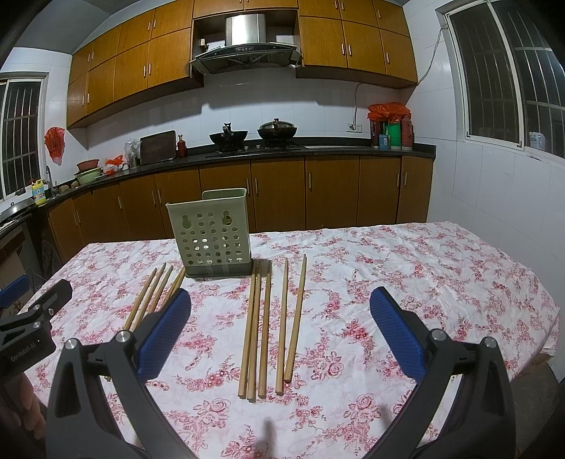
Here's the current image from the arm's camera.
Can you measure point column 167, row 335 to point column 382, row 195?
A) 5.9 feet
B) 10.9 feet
A) 5.9 feet

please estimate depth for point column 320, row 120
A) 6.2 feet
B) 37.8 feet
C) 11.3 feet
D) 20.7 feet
A) 6.2 feet

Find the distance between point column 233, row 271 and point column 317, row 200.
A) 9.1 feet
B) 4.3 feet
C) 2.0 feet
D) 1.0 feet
B) 4.3 feet

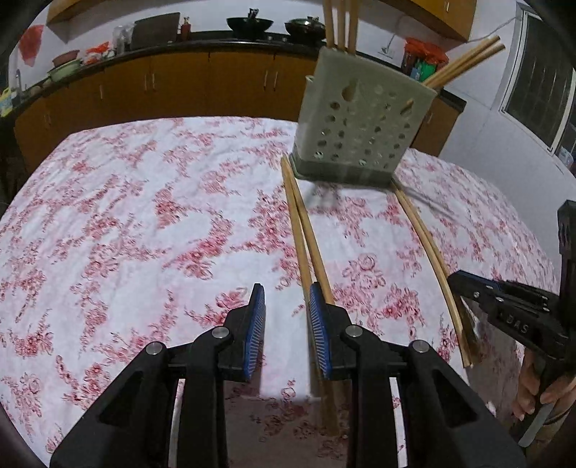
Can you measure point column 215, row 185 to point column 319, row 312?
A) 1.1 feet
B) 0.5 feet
B) 0.5 feet

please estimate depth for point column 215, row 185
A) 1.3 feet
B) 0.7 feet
B) 0.7 feet

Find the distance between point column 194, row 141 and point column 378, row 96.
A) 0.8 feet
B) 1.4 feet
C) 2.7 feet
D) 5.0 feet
A) 0.8 feet

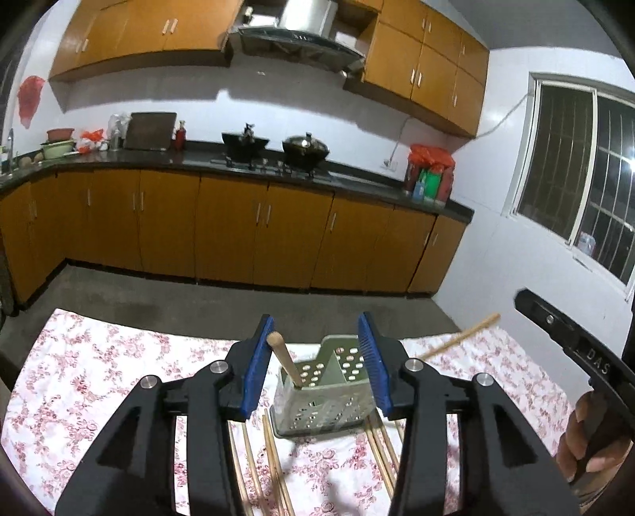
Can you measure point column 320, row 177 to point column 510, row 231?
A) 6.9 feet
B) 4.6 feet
B) 4.6 feet

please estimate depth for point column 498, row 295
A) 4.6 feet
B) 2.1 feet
A) 4.6 feet

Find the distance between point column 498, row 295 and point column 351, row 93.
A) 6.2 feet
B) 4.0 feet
A) 6.2 feet

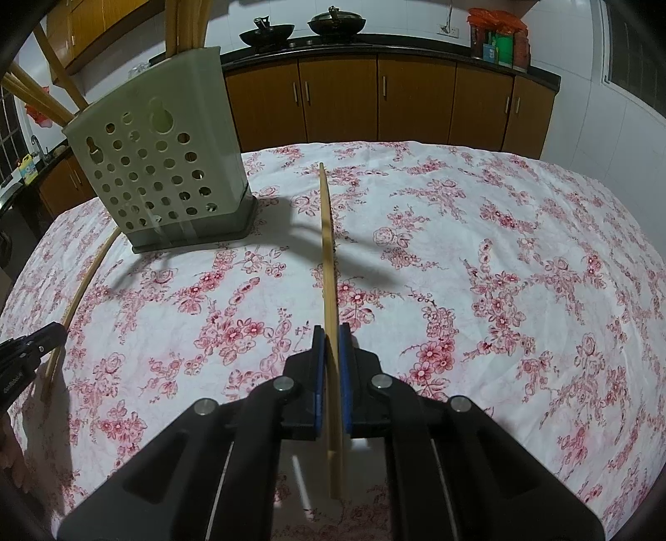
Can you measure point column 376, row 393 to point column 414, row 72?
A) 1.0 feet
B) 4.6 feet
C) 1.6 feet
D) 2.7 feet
B) 4.6 feet

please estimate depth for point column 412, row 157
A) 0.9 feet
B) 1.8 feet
A) 0.9 feet

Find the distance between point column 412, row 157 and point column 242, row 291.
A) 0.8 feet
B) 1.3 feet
A) 0.8 feet

